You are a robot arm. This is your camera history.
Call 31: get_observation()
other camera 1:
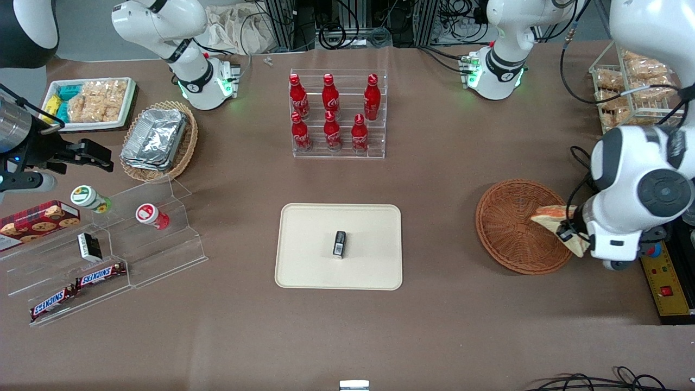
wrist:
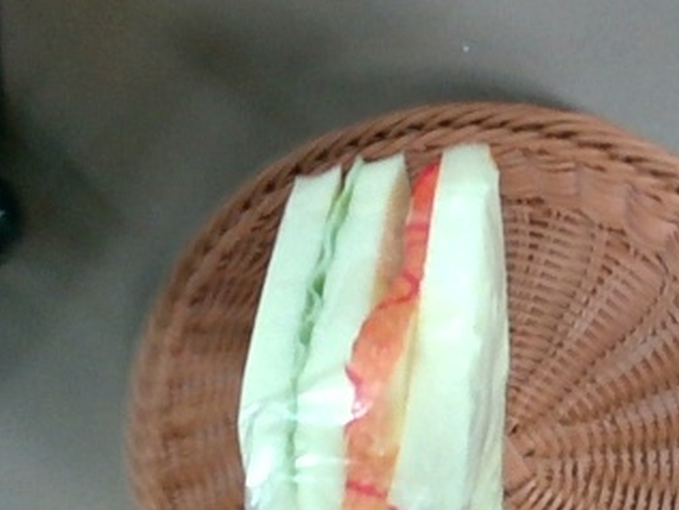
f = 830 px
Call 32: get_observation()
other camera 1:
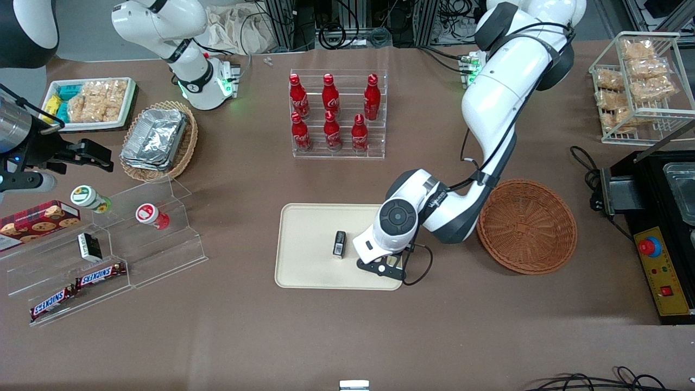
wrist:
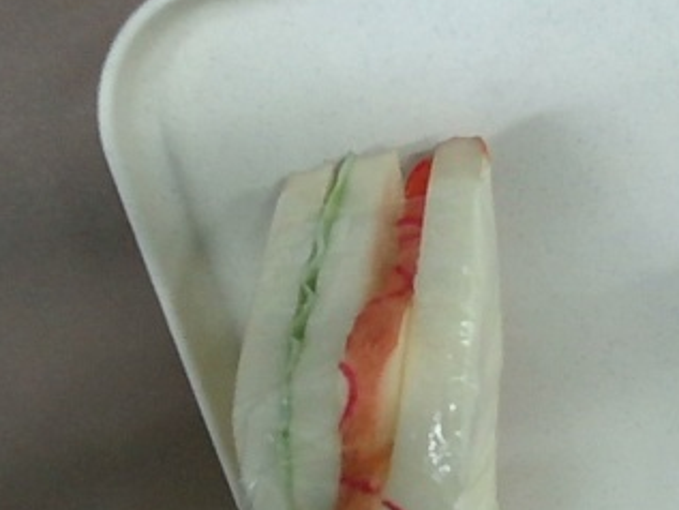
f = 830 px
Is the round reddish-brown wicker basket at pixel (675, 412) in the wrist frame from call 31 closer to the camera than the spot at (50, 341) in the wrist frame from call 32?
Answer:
No
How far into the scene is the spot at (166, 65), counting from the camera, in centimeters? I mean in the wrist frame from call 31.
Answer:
Approximately 38.8 centimetres
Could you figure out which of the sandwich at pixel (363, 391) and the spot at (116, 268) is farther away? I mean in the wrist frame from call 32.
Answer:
The spot at (116, 268)
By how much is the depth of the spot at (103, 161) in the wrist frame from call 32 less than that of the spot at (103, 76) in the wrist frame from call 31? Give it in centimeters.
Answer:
17.6 centimetres
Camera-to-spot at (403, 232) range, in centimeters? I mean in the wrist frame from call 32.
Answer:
Approximately 16.4 centimetres
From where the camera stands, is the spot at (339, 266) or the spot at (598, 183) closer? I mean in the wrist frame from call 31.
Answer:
The spot at (339, 266)
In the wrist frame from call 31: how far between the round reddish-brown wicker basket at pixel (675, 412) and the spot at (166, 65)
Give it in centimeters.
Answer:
Approximately 26.7 centimetres
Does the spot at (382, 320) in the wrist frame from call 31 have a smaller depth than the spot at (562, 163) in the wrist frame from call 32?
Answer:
Yes
